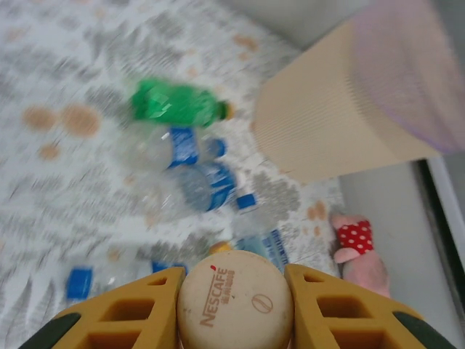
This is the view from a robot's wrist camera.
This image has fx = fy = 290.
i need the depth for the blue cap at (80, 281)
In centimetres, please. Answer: About 26.4 centimetres from the camera.
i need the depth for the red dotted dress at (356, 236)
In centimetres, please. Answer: About 61.1 centimetres from the camera.
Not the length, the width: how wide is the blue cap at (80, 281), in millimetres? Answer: Around 21 millimetres, I'd say.
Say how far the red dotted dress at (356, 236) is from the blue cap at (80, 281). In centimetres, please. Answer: Straight line: 53.9 centimetres.
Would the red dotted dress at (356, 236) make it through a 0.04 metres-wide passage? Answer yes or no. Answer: No.
